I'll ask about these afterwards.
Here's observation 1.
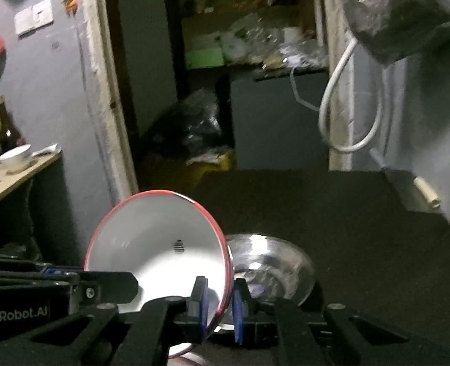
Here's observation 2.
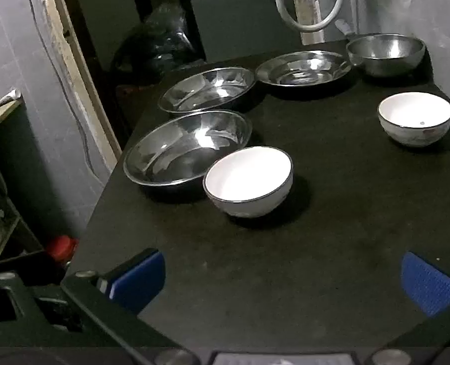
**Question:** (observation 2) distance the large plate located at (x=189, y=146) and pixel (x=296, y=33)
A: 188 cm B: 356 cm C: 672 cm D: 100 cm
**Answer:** D: 100 cm

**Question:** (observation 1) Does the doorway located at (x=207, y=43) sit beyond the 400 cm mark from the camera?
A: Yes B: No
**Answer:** B: No

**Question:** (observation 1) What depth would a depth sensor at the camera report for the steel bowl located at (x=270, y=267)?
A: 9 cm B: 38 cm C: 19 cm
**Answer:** B: 38 cm

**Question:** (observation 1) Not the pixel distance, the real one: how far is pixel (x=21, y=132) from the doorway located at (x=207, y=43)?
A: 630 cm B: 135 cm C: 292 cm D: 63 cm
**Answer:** B: 135 cm

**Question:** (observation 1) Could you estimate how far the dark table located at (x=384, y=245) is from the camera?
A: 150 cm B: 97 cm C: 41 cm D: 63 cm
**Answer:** C: 41 cm

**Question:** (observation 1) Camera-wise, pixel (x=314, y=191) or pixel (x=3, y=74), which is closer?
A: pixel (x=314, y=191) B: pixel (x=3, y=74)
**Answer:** A: pixel (x=314, y=191)

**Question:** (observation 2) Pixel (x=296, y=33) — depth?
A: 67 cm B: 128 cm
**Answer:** B: 128 cm

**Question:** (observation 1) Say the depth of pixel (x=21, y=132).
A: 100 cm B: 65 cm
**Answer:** A: 100 cm

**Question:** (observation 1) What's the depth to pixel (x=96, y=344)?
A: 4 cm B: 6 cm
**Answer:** B: 6 cm

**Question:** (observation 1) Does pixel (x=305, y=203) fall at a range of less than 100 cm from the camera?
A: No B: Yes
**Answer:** B: Yes

